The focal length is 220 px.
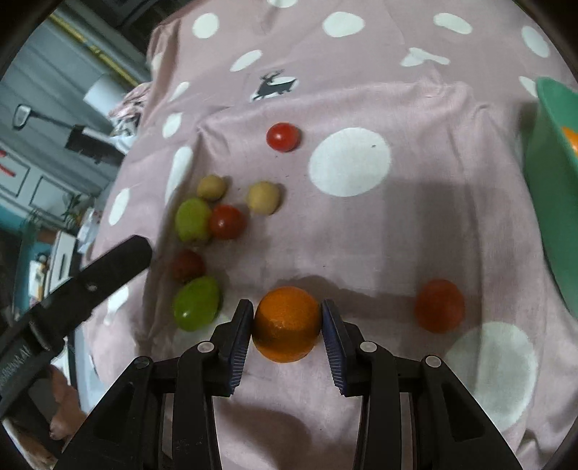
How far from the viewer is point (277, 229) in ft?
0.55

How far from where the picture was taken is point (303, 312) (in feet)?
0.35

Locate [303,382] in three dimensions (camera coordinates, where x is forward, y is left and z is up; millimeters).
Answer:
(120, -9, -83)

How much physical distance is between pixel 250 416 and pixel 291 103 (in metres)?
0.25

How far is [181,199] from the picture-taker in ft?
0.64

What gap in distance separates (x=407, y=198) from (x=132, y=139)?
69.5cm

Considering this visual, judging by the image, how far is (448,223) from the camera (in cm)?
11.3

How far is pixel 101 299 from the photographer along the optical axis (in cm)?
7.3

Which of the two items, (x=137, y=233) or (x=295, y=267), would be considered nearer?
(x=295, y=267)

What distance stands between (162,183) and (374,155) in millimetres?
248

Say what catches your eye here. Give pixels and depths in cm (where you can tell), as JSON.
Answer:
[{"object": "red tomato", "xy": [439, 306], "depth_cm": 9.0}, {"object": "orange fruit", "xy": [571, 139]}, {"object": "green lime", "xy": [197, 304], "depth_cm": 14.4}]

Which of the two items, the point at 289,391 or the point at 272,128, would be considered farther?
the point at 272,128

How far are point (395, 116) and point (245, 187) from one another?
0.15 meters

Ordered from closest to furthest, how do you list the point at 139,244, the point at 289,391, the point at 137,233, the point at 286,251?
the point at 139,244 → the point at 289,391 → the point at 286,251 → the point at 137,233

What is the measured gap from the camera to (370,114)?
15.7cm

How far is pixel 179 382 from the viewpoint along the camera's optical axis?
0.06 metres

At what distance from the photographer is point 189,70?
0.37 meters

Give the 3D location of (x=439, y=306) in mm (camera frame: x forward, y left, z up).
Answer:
(90, -75, -29)
